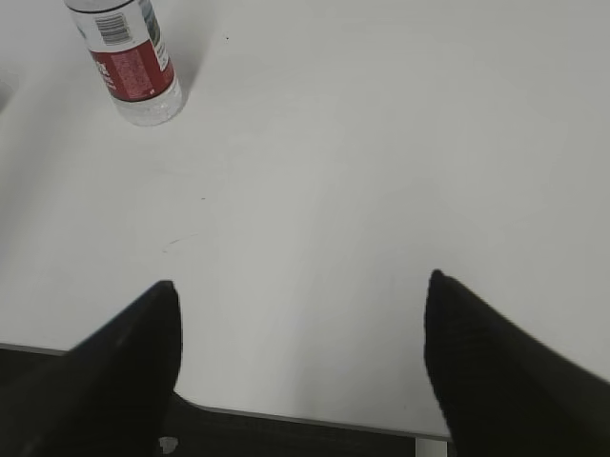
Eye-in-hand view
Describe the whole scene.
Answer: The view looks down on a mostly bare, pale tabletop, with a container with a red and white label near the top left corner. Two dark, blurry gripper fingers reach in from the bottom left and bottom right. Below the near edge of the table, the area is dark.
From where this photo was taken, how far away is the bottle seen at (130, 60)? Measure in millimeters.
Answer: The depth is 387 mm.
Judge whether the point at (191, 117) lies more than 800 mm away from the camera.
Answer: No.
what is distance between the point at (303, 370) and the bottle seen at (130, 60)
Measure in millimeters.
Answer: Around 282 mm.
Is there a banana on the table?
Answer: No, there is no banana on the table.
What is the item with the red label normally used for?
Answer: It looks like a bottle, which is normally used for holding liquid such as a drink.
